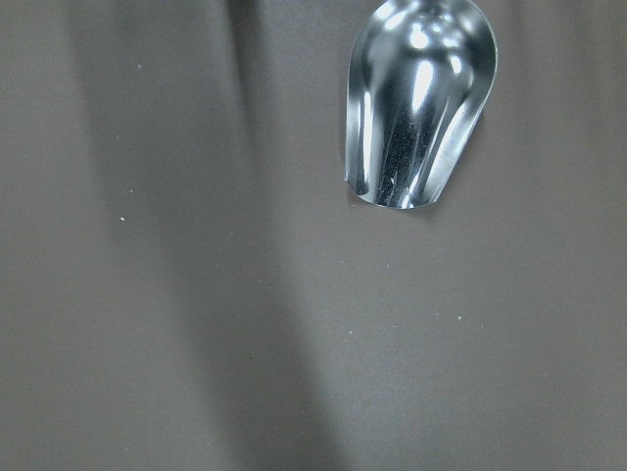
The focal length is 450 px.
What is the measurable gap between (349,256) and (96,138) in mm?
217

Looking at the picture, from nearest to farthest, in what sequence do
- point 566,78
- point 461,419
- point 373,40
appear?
point 373,40, point 566,78, point 461,419

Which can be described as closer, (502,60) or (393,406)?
(502,60)

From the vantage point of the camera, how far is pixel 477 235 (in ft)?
1.135

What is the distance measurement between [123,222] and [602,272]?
1.218 feet

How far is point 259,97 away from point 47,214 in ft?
0.629

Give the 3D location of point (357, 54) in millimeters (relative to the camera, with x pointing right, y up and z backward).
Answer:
(30, 126, -318)

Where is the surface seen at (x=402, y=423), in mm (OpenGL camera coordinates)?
(70, -151, -362)

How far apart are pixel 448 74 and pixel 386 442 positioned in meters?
0.283

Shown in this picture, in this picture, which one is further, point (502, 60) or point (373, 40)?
point (502, 60)

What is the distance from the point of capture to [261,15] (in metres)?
0.338

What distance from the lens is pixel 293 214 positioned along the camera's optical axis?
1.152ft

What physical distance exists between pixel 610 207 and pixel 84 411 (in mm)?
445

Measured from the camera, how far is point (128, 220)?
1.171 ft

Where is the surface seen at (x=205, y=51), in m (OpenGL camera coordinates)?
(-0.083, 0.138, -0.343)

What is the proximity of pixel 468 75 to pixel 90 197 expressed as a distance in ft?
0.968

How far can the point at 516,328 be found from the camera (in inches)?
13.83

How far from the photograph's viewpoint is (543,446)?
1.179 ft

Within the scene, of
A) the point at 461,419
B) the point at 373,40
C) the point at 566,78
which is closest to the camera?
the point at 373,40

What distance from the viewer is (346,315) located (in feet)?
1.169

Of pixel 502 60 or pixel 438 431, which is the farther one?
pixel 438 431

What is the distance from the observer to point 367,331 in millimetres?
357

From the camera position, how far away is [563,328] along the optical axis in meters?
0.350
